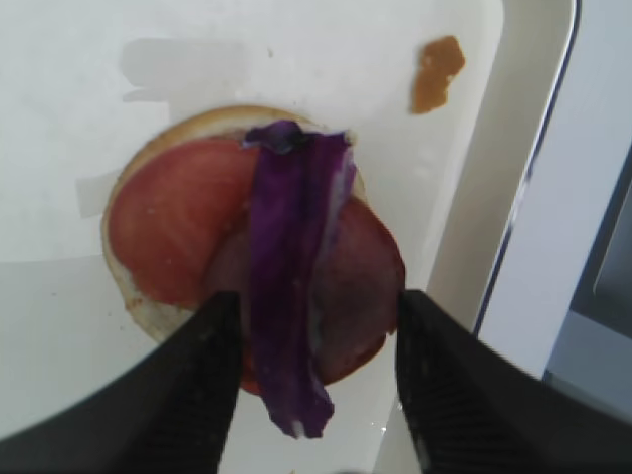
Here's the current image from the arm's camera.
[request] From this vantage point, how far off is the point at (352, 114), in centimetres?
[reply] It's about 16 centimetres away.
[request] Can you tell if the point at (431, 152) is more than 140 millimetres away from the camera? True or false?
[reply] True.
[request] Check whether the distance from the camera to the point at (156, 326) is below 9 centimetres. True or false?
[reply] False.
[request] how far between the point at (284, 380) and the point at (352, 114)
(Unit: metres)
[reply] 0.09 metres
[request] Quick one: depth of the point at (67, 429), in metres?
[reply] I'd estimate 0.06 metres.
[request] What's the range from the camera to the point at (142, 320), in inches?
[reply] About 6 inches from the camera.
